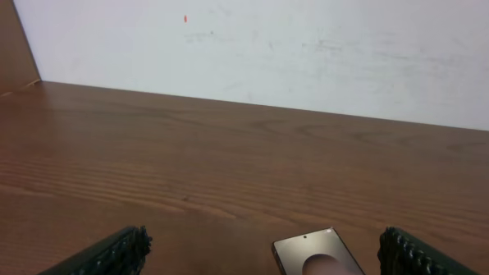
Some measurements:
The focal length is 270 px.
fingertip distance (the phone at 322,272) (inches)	7.5
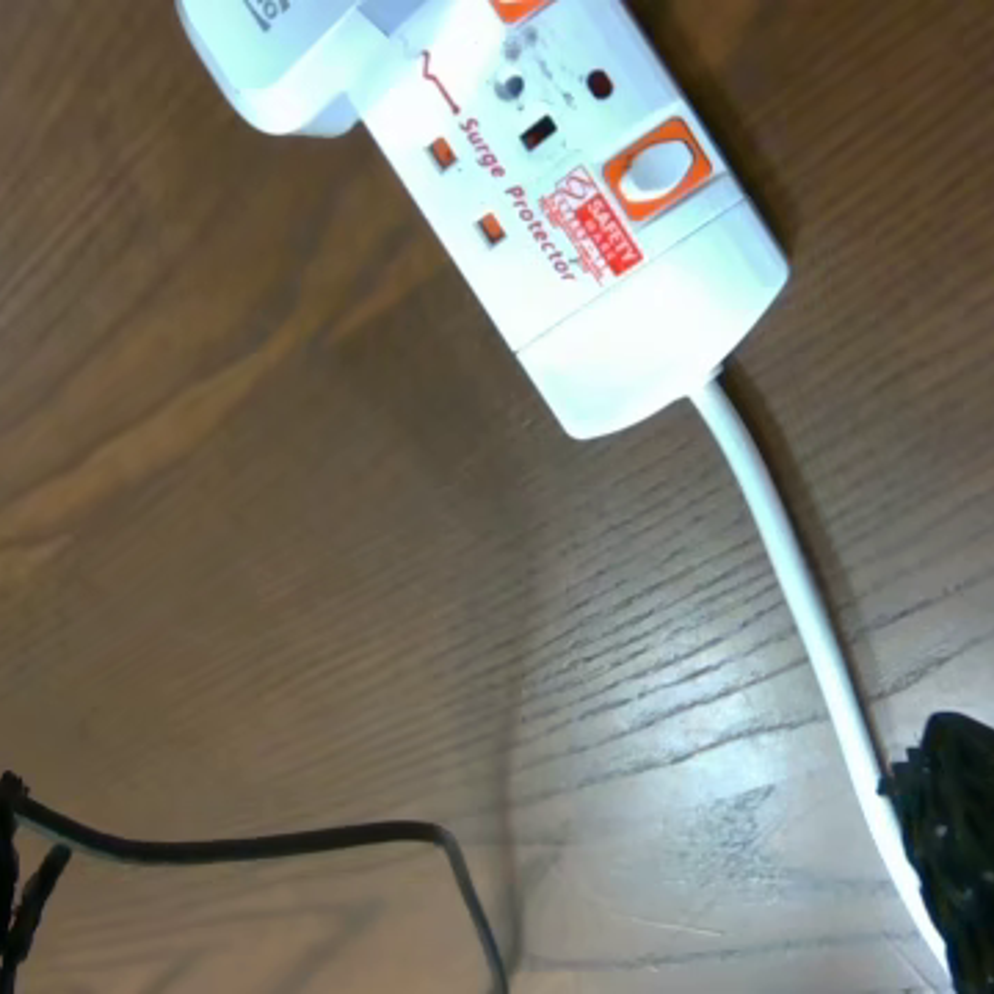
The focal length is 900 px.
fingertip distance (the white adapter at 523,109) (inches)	6.9
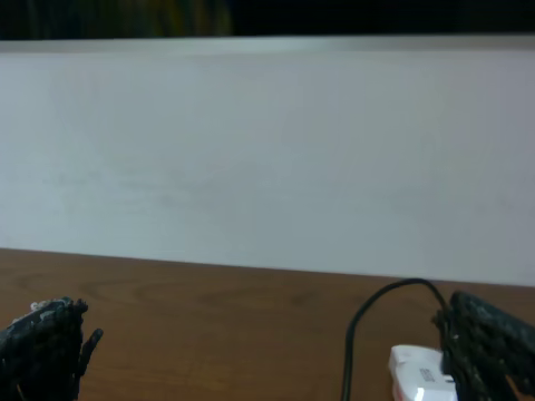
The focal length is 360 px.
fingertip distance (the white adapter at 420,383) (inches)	11.5
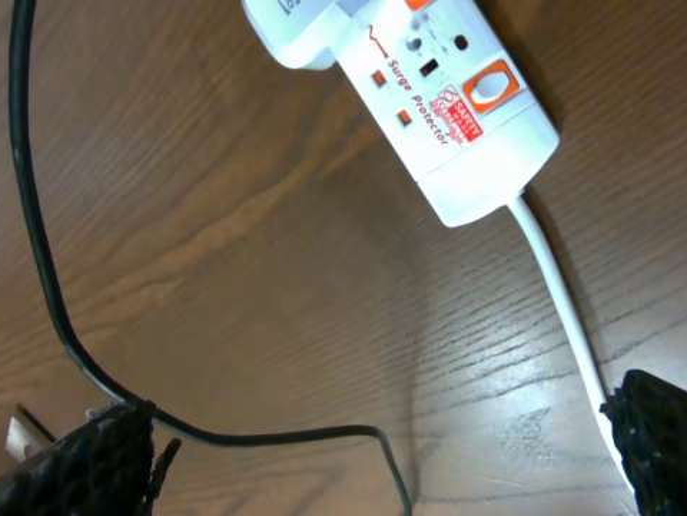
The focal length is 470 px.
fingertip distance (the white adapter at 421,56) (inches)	6.9
